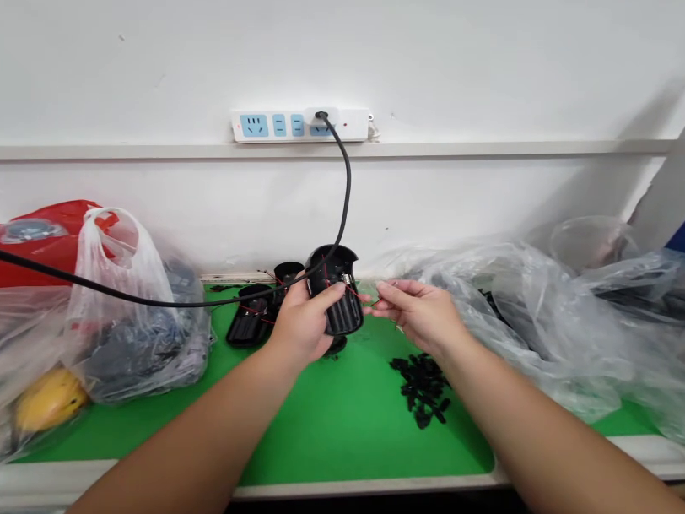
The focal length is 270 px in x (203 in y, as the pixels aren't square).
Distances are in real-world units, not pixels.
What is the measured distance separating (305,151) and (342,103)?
0.327 ft

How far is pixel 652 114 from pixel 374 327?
0.600 m

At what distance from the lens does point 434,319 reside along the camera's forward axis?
0.303 metres

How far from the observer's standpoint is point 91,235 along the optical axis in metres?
0.291

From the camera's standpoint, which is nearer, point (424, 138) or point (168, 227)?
point (424, 138)

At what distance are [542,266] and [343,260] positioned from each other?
0.318m

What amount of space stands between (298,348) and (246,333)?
164 millimetres

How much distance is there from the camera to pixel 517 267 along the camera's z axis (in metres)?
0.464

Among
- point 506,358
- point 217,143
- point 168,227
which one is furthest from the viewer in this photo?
point 168,227

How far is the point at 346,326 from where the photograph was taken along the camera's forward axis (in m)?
0.323

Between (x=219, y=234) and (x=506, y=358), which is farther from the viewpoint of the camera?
(x=219, y=234)

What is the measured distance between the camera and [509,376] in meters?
0.271

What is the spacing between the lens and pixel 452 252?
1.737ft

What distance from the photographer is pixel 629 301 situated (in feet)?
1.385

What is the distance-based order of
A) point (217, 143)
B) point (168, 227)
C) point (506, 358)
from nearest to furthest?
point (506, 358), point (217, 143), point (168, 227)

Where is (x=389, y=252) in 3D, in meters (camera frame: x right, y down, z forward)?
(0.093, -0.014, 0.541)

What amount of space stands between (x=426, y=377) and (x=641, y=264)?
319mm

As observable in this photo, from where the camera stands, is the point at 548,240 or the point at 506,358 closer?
the point at 506,358

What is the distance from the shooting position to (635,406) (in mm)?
332

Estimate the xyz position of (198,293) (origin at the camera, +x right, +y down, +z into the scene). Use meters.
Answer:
(-0.241, 0.080, 0.443)

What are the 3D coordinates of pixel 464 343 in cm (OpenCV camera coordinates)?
(12.6, 11.7, 29.0)

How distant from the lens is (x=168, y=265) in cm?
42.5

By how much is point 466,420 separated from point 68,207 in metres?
0.687
